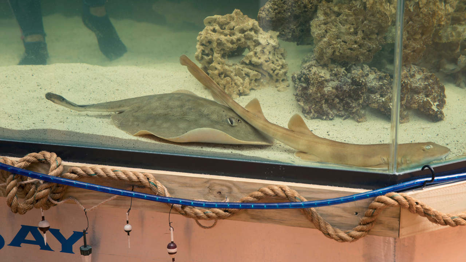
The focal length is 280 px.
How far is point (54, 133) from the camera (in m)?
0.796
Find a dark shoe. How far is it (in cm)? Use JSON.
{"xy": [104, 34], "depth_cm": 110.6}
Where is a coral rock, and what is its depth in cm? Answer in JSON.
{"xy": [231, 51], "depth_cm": 93.3}
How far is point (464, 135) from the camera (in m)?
0.678
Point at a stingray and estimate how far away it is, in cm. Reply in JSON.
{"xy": [176, 118], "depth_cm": 85.5}
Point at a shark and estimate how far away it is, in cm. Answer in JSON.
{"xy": [315, 142], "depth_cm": 69.0}
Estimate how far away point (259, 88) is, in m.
0.830
